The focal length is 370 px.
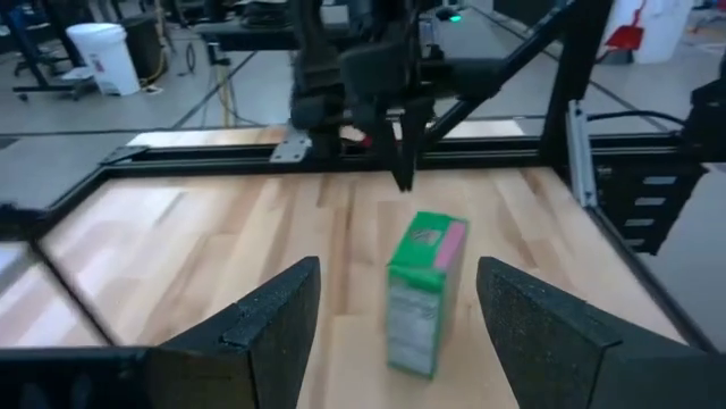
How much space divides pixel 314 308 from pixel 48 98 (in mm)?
4653

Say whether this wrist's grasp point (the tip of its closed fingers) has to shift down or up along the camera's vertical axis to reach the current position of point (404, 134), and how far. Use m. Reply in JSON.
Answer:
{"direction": "up", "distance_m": 0.085}

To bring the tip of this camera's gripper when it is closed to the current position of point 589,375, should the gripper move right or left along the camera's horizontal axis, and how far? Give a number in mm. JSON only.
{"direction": "right", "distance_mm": 27}

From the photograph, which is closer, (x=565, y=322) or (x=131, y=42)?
(x=565, y=322)

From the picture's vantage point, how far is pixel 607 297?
36.7 cm

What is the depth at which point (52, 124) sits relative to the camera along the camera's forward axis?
2.956 metres

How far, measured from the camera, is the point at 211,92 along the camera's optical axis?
11.366ft

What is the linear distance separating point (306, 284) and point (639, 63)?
4.743m

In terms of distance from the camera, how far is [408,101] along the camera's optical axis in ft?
1.023

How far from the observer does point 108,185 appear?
58.4 centimetres

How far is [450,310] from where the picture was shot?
12.23 inches

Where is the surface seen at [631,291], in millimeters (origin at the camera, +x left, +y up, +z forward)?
(-272, -85, 373)

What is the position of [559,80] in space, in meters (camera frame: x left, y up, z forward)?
(-0.270, 0.178, 0.509)

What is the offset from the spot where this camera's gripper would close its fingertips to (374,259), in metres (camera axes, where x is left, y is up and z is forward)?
(0.000, -0.041, 0.318)

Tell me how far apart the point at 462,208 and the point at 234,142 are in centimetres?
43.3

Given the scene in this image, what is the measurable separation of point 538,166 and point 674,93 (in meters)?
3.432

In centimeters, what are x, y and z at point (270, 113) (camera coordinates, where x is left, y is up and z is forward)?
(79.5, 78.8, 305.3)

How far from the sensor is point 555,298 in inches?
3.04

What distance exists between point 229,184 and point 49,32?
4.446m

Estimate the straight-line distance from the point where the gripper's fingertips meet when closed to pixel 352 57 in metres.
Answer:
0.202

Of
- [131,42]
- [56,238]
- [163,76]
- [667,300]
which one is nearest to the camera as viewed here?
[667,300]

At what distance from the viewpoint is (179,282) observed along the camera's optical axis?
41.1 centimetres

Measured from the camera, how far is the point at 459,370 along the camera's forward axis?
0.314 m

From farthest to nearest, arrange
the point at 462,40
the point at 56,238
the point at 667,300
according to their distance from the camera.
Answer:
the point at 462,40 → the point at 56,238 → the point at 667,300

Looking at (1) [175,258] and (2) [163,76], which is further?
(2) [163,76]

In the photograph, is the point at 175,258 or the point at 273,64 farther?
the point at 273,64

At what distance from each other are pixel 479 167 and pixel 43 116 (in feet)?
12.992
